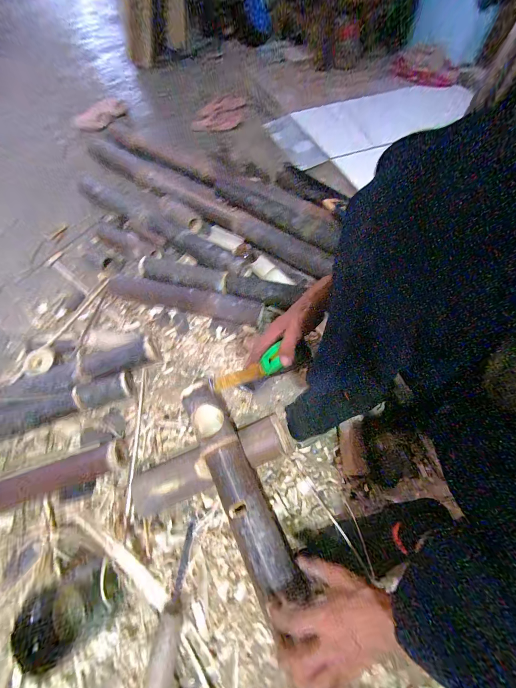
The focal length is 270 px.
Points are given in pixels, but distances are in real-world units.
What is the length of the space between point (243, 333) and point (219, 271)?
18.9cm

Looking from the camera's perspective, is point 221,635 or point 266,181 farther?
point 266,181

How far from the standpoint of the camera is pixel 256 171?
100.9cm

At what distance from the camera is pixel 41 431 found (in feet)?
1.914

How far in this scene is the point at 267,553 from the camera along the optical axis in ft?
1.380

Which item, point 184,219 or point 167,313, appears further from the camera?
point 184,219

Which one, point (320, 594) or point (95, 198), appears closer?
point (320, 594)

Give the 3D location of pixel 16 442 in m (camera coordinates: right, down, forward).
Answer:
(-0.514, 0.209, 0.574)

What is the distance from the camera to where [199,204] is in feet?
2.823

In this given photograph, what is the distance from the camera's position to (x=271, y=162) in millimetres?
984

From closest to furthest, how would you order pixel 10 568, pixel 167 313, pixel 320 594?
pixel 320 594
pixel 10 568
pixel 167 313

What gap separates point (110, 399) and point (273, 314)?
44.3 centimetres

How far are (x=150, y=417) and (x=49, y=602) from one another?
12.24 inches

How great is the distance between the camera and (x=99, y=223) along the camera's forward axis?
0.842 metres

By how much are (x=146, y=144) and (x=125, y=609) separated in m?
1.386

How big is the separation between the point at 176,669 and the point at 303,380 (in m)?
0.527

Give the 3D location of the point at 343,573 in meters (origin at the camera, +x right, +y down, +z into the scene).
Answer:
(0.123, 0.329, 0.388)

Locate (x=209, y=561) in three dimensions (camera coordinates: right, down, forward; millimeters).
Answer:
(-86, 390, 483)

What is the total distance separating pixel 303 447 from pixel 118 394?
43.0 cm

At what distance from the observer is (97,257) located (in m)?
0.842

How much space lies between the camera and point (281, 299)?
0.711 meters

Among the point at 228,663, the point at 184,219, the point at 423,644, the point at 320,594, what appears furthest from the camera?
the point at 184,219

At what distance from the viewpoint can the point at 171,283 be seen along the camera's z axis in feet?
2.379
